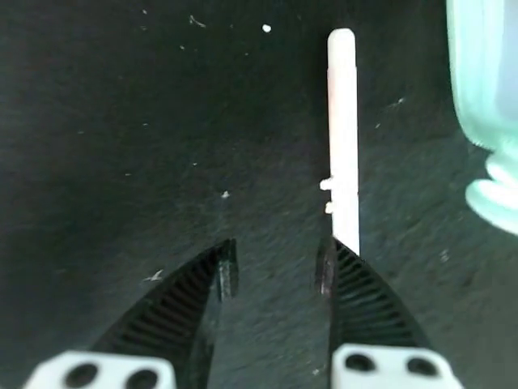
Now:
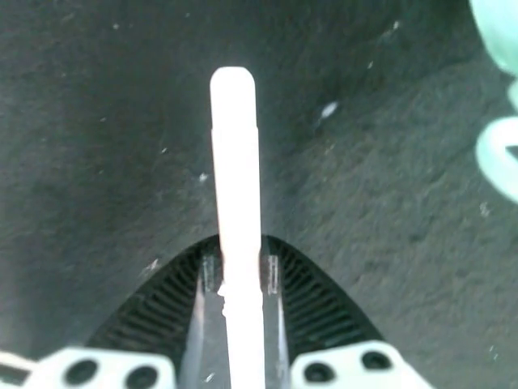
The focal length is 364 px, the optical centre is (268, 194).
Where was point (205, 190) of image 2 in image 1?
[223, 207]
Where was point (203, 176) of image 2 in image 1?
[225, 194]
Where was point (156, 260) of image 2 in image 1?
[159, 272]
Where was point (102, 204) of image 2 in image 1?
[119, 207]
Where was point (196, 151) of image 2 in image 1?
[224, 170]
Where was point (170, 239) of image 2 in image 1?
[177, 251]
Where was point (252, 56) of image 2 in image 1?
[291, 98]
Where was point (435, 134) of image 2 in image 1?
[416, 188]
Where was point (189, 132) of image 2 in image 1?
[223, 151]
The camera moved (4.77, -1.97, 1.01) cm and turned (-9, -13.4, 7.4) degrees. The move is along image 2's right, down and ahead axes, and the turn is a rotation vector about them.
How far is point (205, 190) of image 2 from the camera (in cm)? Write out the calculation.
Same point in image 1: (223, 207)
Lens distortion: small
Without the rotation = (223, 207) rotated by (9, 13.4, -7.4) degrees = (307, 150)
Disparity in x = 307 − 205 = 102 px
Pixels from centre = 307 − 268 = 39 px
Depth = (focal length × move right − pixels from centre × move ahead) ÷ disparity = (364 × 4.77 − 39 × 1.01) ÷ 102 = (1736.28 − 39.39) ÷ 102 = 1696.89 ÷ 102 = 16.6 cm
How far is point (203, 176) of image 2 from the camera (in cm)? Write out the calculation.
Same point in image 1: (225, 194)
Lens distortion: small
Without the rotation = (225, 194) rotated by (9, 13.4, -7.4) degrees = (307, 136)
Disparity in x = 307 − 203 = 104 px
Pixels from centre = 307 − 268 = 39 px
Depth = (focal length × move right − pixels from centre × move ahead) ÷ disparity = (364 × 4.77 − 39 × 1.01) ÷ 104 = (1736.28 − 39.39) ÷ 104 = 1696.89 ÷ 104 = 16.3 cm
